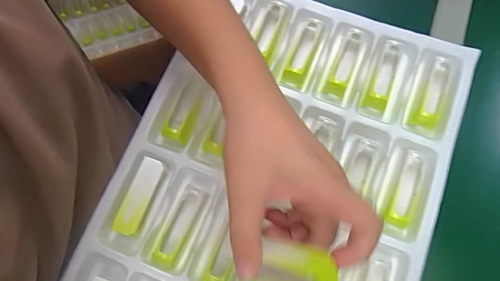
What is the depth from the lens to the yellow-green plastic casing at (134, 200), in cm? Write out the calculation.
Edges: (155, 159), (120, 234)
Actual size parallel to the image plane: about 8.3 cm
Size in pixels = sqrt((155 - 120)^2 + (234 - 159)^2) = 83 px
Focal length: about 370 px
Depth = focal length * actual size / size in pixels = 370 * 8.3 / 83 = 37.0 cm
